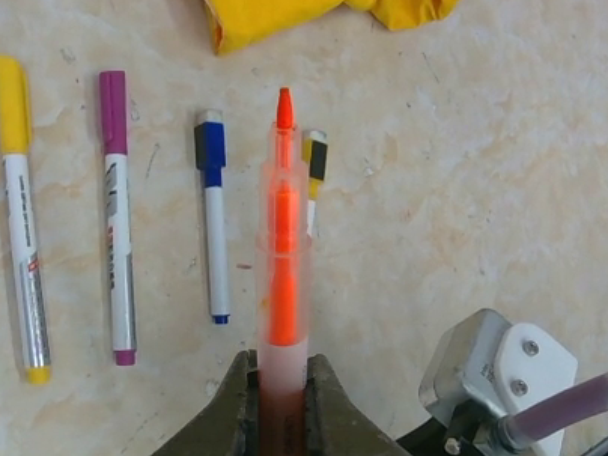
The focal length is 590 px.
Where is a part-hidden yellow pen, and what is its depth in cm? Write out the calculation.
Position in the image: (12, 106)
Edge pixels: (8, 58), (38, 383)
Apparent span = √((38 − 8)² + (383 − 58)²) = 326 px
Physical span ≈ 14.0 cm
Distance = focal length × physical span ÷ apparent span = 590 × 14.0 ÷ 326 = 25.3 cm
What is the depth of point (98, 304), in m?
0.278
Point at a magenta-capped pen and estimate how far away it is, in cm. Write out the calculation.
Position in the image: (113, 97)
Edge pixels: (112, 71), (123, 364)
Apparent span = √((123 − 112)² + (364 − 71)²) = 293 px
Physical span ≈ 13.7 cm
Distance = focal length × physical span ÷ apparent span = 590 × 13.7 ÷ 293 = 27.6 cm
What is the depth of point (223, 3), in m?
0.292
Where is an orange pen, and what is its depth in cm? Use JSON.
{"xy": [280, 244], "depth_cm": 9.8}
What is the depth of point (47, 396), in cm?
26.3
